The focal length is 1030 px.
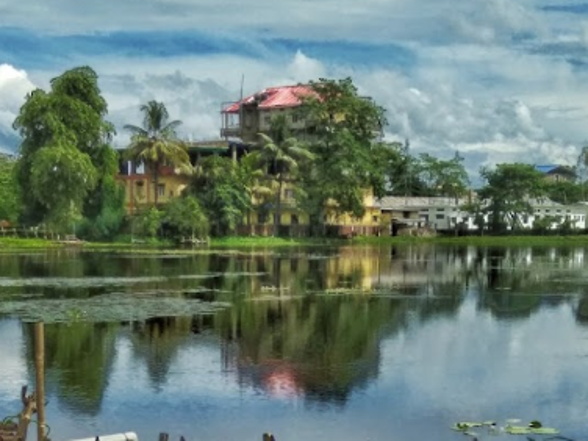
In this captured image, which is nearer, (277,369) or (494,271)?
(277,369)

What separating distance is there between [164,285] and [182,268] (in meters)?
9.72

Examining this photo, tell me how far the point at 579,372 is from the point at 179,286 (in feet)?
64.0

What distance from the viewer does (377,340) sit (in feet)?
77.4

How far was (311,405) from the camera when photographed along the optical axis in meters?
16.0

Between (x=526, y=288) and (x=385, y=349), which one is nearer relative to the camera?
(x=385, y=349)

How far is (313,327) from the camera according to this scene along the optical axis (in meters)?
25.6

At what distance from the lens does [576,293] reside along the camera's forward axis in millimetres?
35546

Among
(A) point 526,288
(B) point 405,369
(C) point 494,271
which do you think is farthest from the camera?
(C) point 494,271

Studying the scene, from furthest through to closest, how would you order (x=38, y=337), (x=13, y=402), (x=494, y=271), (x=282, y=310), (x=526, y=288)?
(x=494, y=271) → (x=526, y=288) → (x=282, y=310) → (x=13, y=402) → (x=38, y=337)

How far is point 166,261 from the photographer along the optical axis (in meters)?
51.8

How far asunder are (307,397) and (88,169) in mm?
50244

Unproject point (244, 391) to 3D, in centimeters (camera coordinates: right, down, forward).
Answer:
(-82, 284, 1696)

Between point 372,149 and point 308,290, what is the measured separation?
1761 inches

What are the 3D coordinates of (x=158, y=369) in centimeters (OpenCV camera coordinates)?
(-253, 278, 1899)

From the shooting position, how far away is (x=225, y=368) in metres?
19.3

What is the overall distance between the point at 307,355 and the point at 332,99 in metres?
57.6

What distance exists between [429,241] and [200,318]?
54.2 metres

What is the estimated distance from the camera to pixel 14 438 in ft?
37.2

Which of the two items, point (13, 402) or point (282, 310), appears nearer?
point (13, 402)

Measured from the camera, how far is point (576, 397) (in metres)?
17.3

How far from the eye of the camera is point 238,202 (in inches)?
2863

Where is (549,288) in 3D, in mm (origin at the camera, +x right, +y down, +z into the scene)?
(9197, 2459, 37558)
